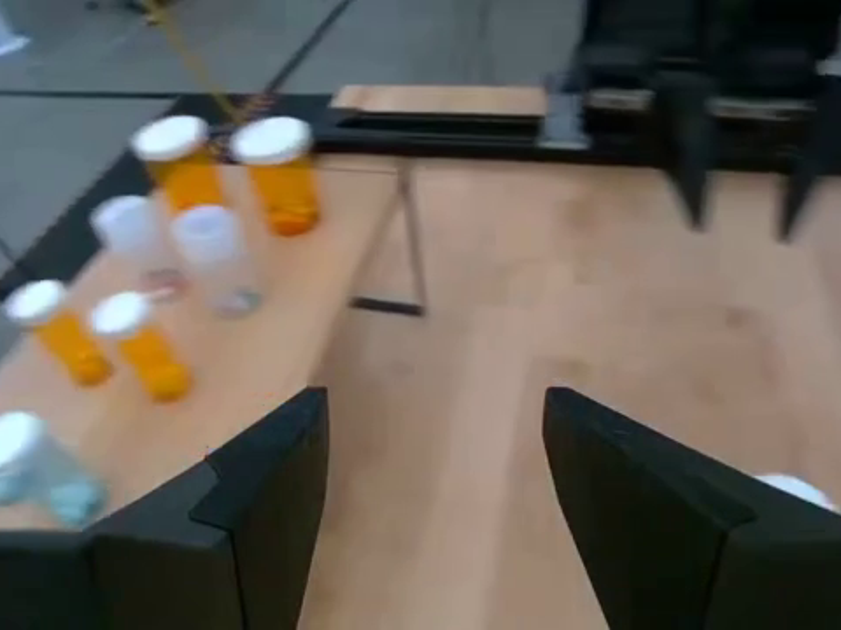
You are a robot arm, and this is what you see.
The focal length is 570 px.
(1) Give the fingertip-relative position of the round cap near (4, 443), gripper frame. [cm] Reply in plain English.
Solution: Using the gripper's own axes, the move from the fingertips to the round cap near (4, 443) is 16 centimetres to the left, 7 centimetres down and 10 centimetres forward.
(2) Give the fingertip-relative position of the white cap near (274, 140), gripper frame. [cm] Reply in plain English.
Solution: Using the gripper's own axes, the move from the fingertips to the white cap near (274, 140) is 8 centimetres to the left, 4 centimetres up and 27 centimetres forward.
